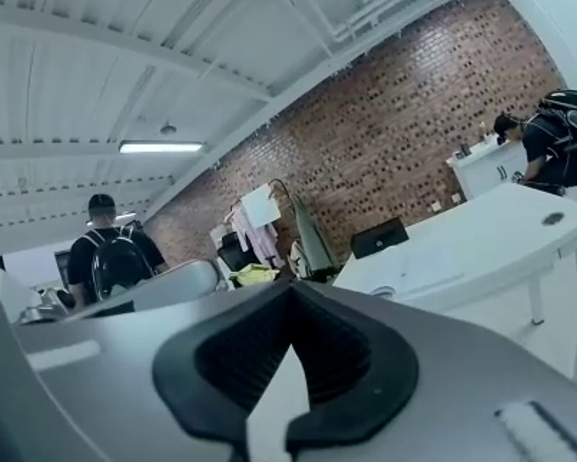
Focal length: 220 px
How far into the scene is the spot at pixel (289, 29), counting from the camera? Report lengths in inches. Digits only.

66.8

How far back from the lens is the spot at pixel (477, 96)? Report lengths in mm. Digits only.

1561

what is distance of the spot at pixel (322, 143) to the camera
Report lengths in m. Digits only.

2.621

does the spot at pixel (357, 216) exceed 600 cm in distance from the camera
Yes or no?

No

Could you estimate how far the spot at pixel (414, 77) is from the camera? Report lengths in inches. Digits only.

71.5

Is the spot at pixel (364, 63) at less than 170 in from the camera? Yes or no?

Yes

